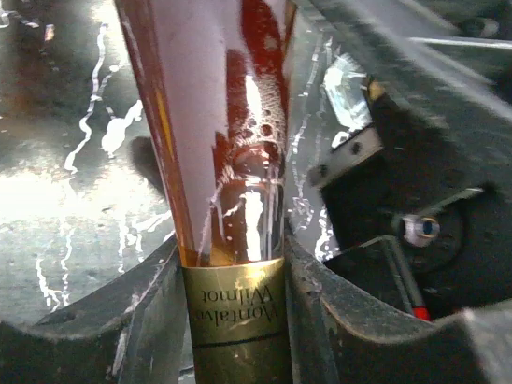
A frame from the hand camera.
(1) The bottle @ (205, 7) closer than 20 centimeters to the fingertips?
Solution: yes
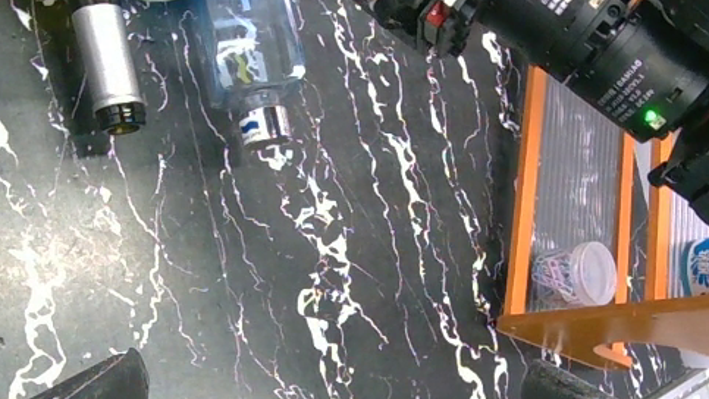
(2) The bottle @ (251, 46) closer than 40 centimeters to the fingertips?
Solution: yes
